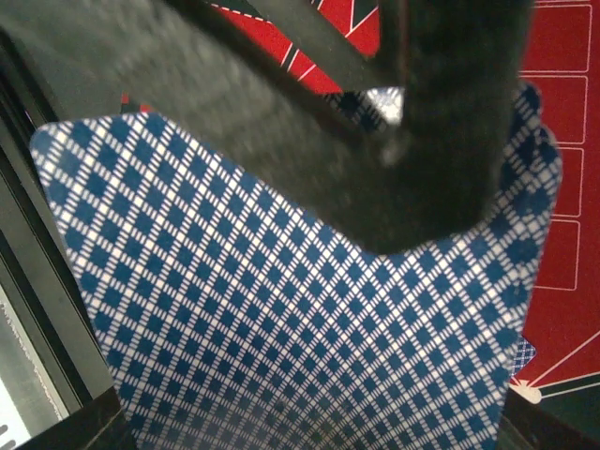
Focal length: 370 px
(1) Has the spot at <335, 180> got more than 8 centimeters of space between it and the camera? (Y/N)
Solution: N
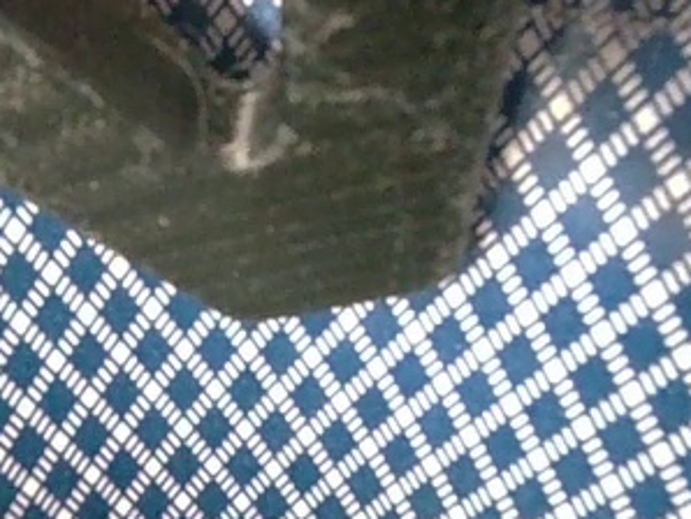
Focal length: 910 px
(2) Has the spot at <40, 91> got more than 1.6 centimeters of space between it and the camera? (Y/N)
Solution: Y
